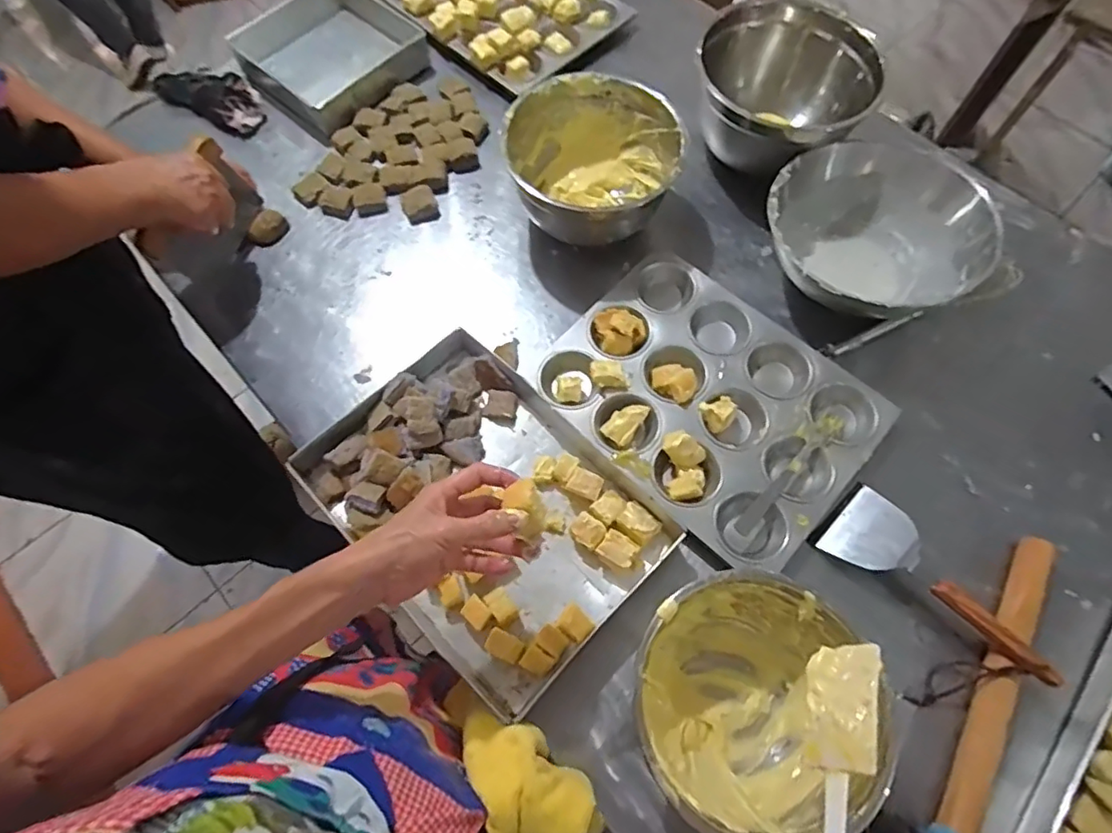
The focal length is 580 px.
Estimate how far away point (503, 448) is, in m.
0.564
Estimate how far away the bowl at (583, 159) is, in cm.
71.3
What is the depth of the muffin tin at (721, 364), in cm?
63.5
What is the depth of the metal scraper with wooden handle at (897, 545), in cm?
55.6
